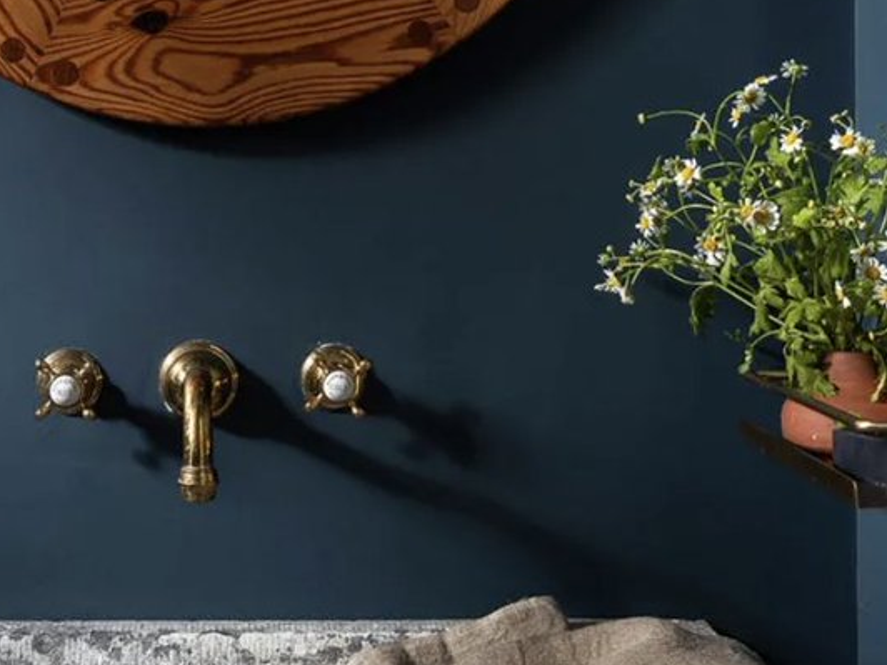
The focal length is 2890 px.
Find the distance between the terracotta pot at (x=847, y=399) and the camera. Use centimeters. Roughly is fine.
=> 198
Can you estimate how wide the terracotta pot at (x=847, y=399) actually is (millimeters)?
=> 74
